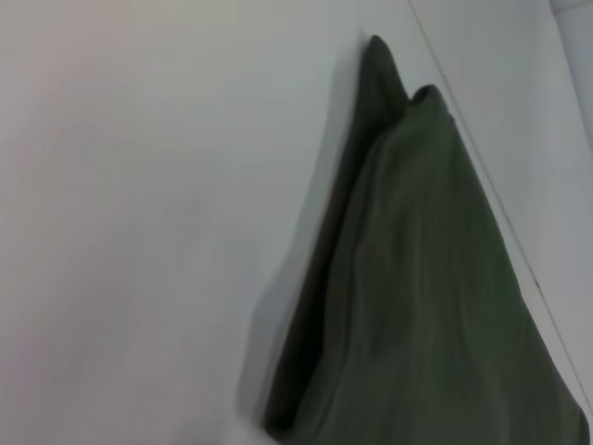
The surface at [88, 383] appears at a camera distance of six inches.
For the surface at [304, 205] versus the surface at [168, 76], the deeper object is the surface at [304, 205].
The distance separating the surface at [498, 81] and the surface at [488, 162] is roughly five inches.
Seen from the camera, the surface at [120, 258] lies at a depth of six inches.
